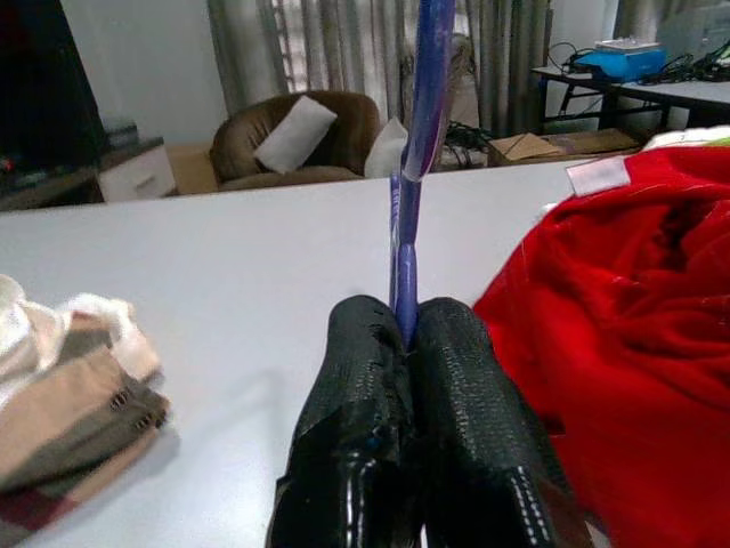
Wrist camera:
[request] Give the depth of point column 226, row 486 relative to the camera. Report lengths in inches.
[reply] approx. 9.2 inches
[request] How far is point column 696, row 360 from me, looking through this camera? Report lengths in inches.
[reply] approx. 5.9 inches
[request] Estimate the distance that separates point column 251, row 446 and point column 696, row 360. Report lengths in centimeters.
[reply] approx. 21.3 centimeters
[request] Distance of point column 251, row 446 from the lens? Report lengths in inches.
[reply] approx. 10.1 inches
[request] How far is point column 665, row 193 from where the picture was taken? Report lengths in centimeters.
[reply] approx. 20.8 centimeters
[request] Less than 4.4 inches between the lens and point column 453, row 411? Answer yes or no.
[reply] yes
